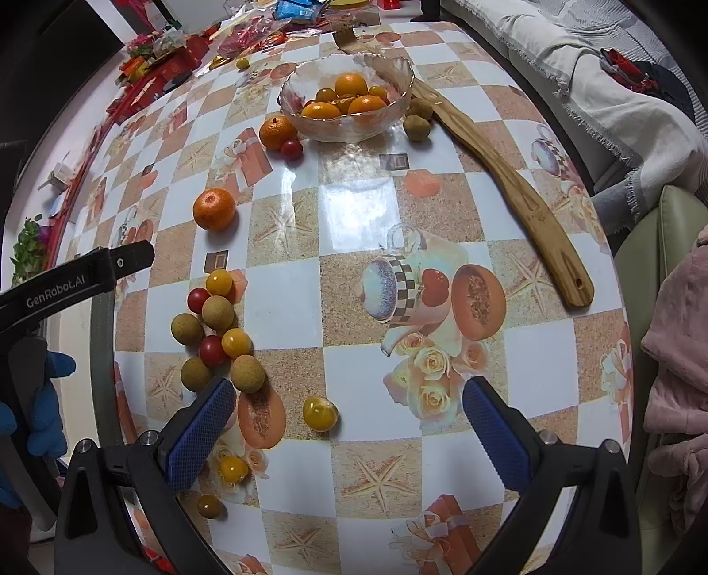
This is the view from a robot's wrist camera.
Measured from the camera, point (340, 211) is 206 millimeters away.
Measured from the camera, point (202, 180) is 246 millimeters away.
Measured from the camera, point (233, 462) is 165 millimeters away.
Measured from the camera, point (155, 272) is 230 millimeters away.
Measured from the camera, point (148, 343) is 215 millimeters away.
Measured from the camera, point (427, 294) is 180 millimeters away.
